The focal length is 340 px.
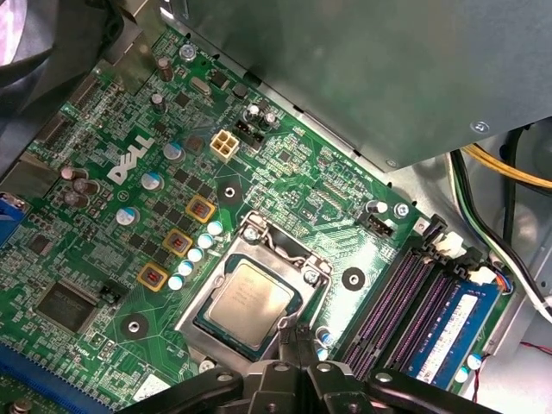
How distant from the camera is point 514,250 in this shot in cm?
19.7

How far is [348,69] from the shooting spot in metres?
0.13

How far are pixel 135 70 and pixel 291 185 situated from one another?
0.286 ft

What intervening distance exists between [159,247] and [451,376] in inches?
5.56

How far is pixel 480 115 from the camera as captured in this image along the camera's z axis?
0.11 metres

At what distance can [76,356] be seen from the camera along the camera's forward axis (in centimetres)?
14.9

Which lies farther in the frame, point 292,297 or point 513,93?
point 292,297

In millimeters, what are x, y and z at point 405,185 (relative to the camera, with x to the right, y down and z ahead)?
(72, -14, 189)

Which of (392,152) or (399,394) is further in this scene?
(392,152)

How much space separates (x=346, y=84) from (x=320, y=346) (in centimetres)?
11.8

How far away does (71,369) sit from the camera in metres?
0.15

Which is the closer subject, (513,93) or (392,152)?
(513,93)

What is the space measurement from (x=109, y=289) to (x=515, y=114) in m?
0.16

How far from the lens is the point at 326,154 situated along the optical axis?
0.17 metres

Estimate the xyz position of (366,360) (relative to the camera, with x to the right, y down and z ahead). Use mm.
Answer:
(44, 72, 163)

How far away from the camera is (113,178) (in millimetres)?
157

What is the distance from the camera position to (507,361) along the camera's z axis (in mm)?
192
